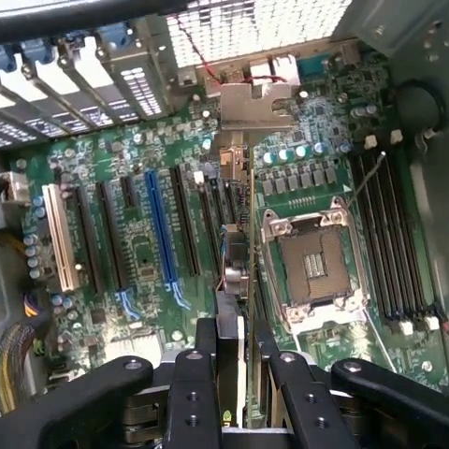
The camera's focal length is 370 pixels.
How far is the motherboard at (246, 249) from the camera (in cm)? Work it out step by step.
True size ≈ 32.0 cm
Edges: (34, 288), (418, 219)
Size in the image = √((418 − 34)² + (288 − 219)²) = 390 px
Distance = focal length × true size ÷ size in the image = 370 × 32.0 ÷ 390 = 30.4 cm
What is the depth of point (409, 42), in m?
0.228
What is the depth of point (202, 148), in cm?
30.2
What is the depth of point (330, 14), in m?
0.229
